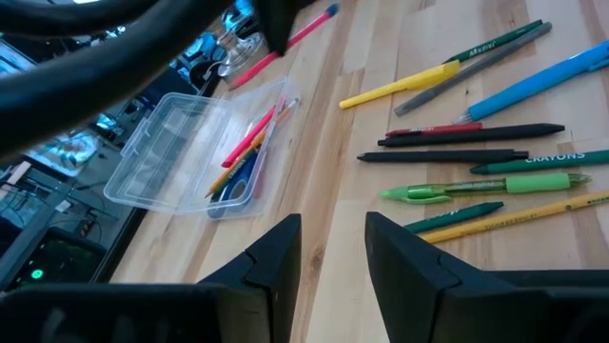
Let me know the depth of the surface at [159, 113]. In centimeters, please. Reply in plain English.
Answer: The z-distance from the camera to the surface at [159, 113] is 51.1 cm.
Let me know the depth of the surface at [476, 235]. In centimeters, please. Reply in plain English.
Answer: The z-distance from the camera to the surface at [476, 235] is 21.5 cm.
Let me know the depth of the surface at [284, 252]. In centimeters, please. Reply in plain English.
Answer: The z-distance from the camera to the surface at [284, 252] is 7.4 cm.
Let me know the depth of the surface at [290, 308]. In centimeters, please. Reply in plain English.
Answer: The z-distance from the camera to the surface at [290, 308] is 8.4 cm.
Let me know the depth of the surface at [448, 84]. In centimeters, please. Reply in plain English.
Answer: The z-distance from the camera to the surface at [448, 84] is 30.3 cm.
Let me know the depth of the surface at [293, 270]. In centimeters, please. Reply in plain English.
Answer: The z-distance from the camera to the surface at [293, 270] is 8.7 cm.
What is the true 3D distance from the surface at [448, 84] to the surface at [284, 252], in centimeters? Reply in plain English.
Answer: Between the surface at [448, 84] and the surface at [284, 252], the distance is 29.2 cm.
